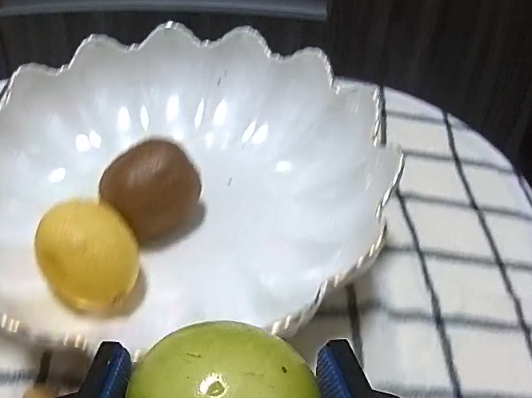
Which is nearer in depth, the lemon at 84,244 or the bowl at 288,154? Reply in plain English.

When the lemon at 84,244 and the bowl at 288,154 are compared by distance to the camera, the closer is the lemon.

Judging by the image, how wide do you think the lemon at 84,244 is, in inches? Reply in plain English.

The real width of the lemon at 84,244 is roughly 2.1 in.

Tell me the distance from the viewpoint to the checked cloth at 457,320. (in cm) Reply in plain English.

The checked cloth at 457,320 lies at roughly 27.6 cm from the camera.

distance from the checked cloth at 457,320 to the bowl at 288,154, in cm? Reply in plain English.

Between the checked cloth at 457,320 and the bowl at 288,154, the distance is 16.7 cm.

